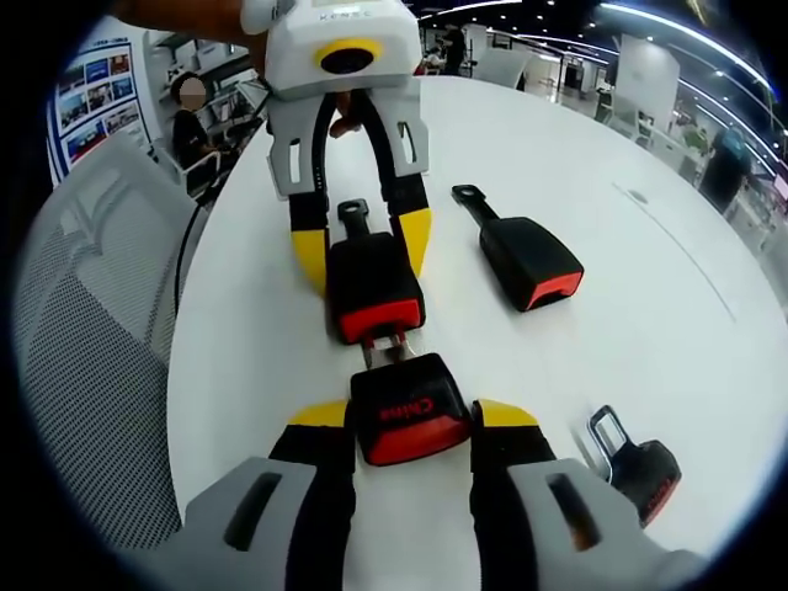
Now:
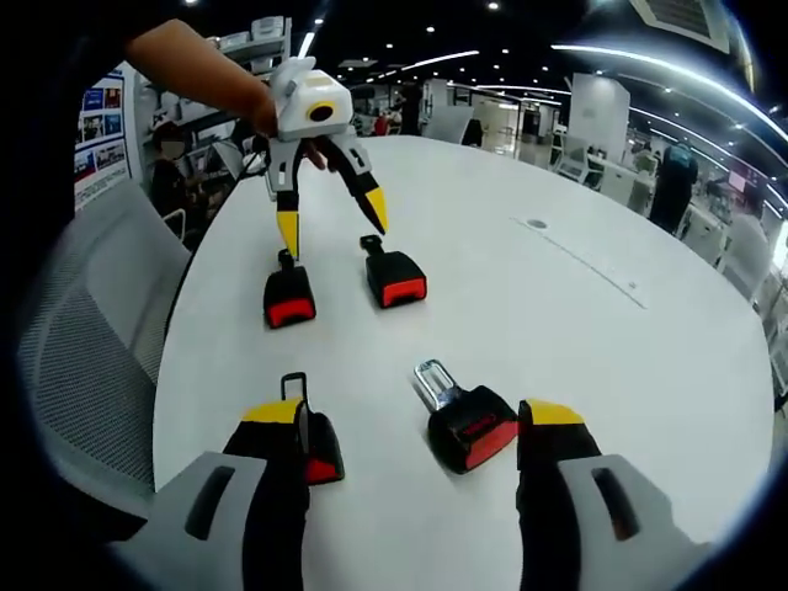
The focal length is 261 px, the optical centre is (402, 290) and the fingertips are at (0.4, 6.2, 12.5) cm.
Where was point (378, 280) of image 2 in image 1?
[515, 266]
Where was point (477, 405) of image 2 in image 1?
[652, 468]
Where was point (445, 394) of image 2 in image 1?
[618, 455]
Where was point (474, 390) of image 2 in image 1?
[648, 447]
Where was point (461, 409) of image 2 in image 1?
[634, 473]
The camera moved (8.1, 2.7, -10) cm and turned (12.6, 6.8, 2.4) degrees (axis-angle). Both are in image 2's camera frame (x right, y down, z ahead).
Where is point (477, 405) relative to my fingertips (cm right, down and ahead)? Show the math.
In image 1: (652, 468)
Lens distortion: too large to triangulate
Depth ≈ 15.4 cm
Right of the camera ≈ 4.9 cm
Down from the camera ≈ 7.6 cm
Offset = (right, down, depth) - fingertips = (4.9, 7.6, 15.4) - (0.4, 6.2, 12.5) = (4.5, 1.4, 2.9) cm
Is that point where the fingertips would close? no
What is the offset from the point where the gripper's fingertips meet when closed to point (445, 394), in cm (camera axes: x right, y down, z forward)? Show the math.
In image 1: (618, 455)
Lens distortion: too large to triangulate
Depth ≈ 18.0 cm
Right of the camera ≈ 3.1 cm
Down from the camera ≈ 7.7 cm
Offset = (right, down, depth) - fingertips = (3.1, 7.7, 18.0) - (0.4, 6.2, 12.5) = (2.7, 1.5, 5.5) cm
Is that point where the fingertips would close? no
